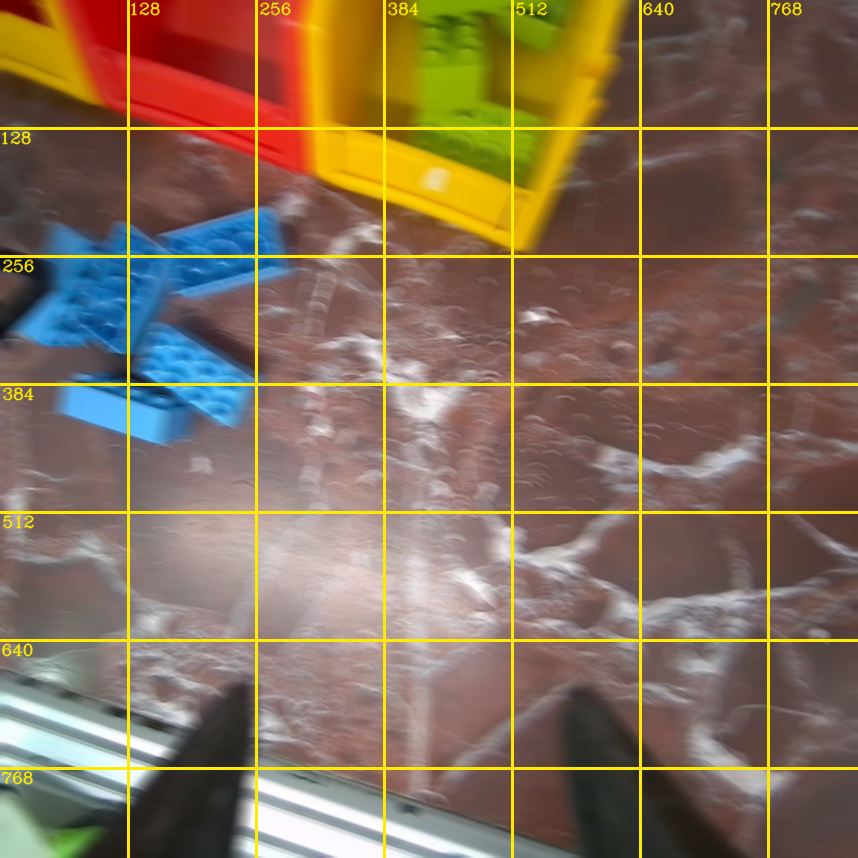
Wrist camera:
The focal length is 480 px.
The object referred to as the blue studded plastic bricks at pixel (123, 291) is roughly seven centimetres long.
